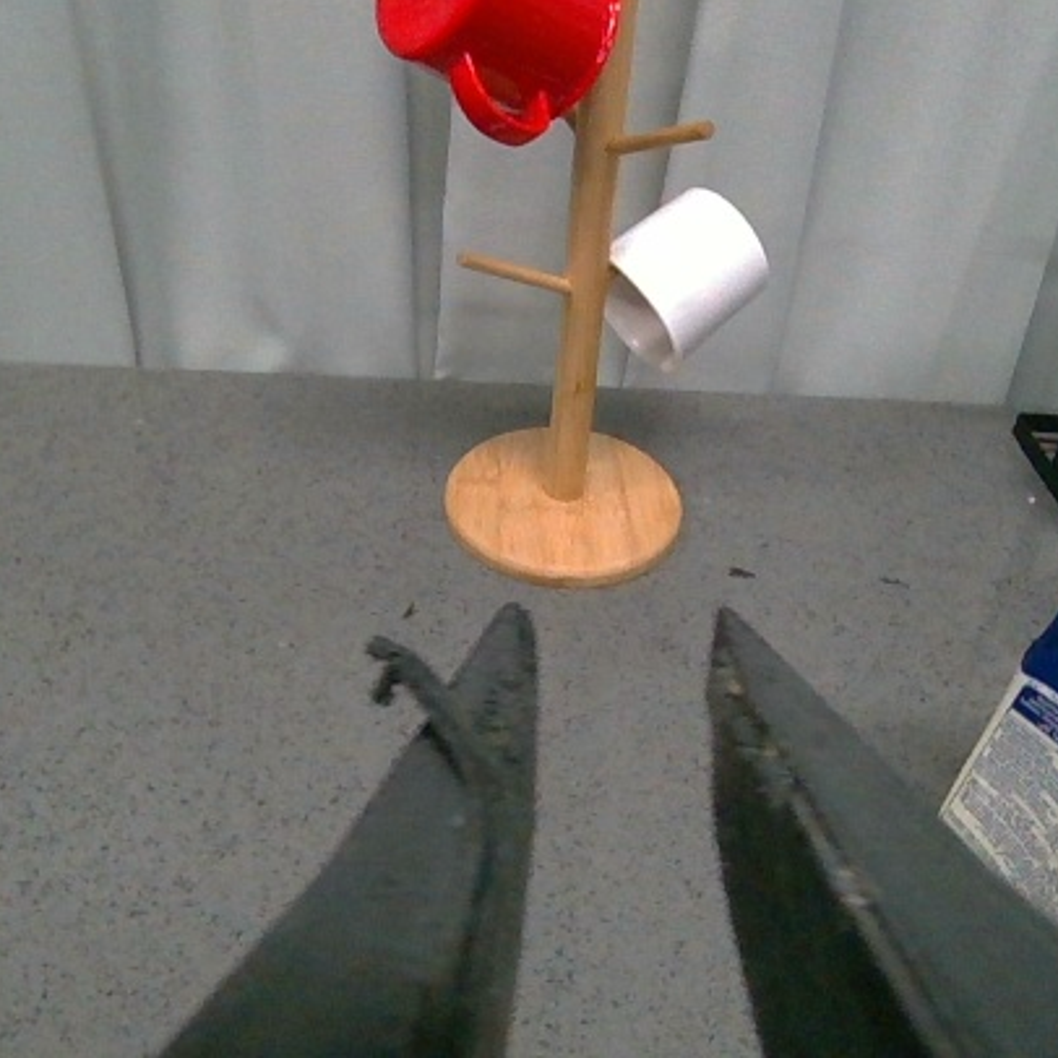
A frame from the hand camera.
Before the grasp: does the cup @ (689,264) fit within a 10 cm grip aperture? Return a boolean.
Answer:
True
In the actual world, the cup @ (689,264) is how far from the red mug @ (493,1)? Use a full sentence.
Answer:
Between the cup @ (689,264) and the red mug @ (493,1), the distance is 17.2 cm.
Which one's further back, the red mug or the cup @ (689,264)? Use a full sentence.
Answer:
For the red mug versus the cup @ (689,264), the deeper object is the cup.
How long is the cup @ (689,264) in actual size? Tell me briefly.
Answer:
The longest visible dimension of the cup @ (689,264) is 9.0 cm.
